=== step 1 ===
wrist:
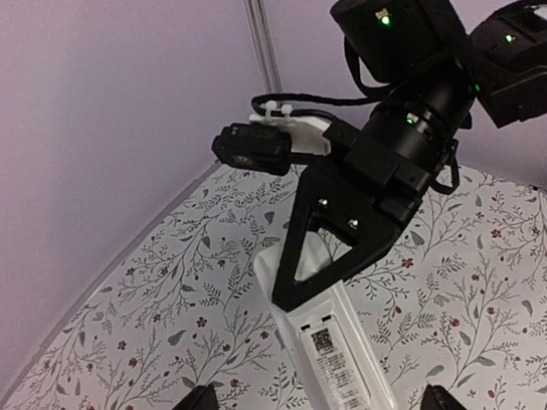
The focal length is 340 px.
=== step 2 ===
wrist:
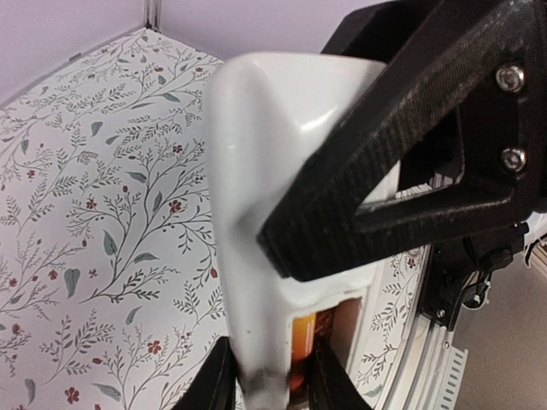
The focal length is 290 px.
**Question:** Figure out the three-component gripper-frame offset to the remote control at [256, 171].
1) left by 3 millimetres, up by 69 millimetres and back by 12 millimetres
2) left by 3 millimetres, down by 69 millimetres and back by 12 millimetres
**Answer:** 1

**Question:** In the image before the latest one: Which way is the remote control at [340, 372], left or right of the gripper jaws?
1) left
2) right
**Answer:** 2

